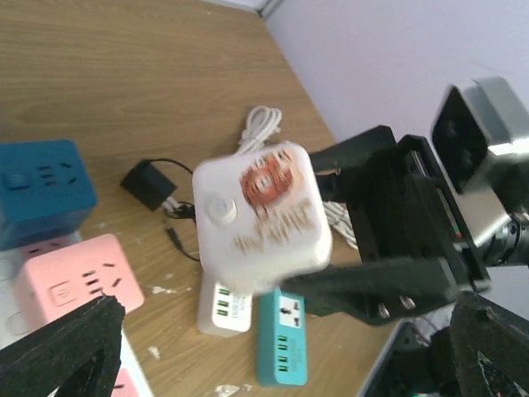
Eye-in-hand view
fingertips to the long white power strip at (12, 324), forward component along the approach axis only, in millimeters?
109 mm

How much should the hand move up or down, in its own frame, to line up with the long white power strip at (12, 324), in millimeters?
down 120 mm

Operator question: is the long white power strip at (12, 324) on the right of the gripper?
no

